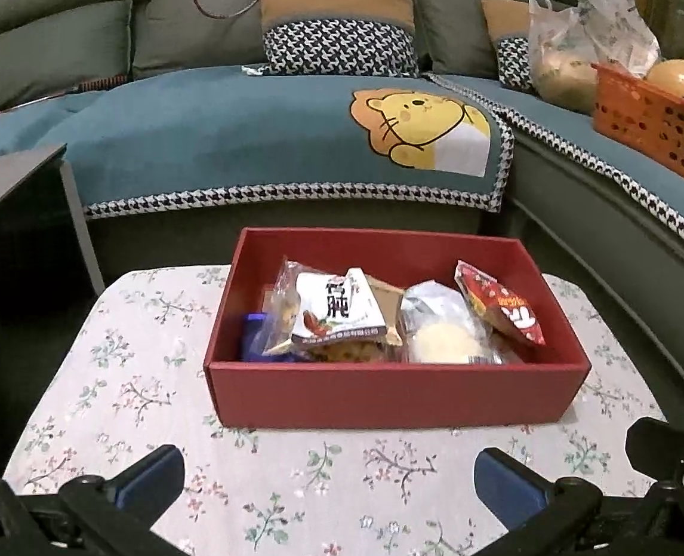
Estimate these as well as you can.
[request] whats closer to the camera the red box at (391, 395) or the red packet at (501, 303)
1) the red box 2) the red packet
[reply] 1) the red box
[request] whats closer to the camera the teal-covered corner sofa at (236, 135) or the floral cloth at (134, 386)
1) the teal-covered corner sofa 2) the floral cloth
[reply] 2) the floral cloth
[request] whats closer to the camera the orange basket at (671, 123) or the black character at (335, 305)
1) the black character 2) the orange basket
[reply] 1) the black character
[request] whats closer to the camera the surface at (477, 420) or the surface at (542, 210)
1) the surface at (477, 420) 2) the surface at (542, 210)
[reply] 1) the surface at (477, 420)
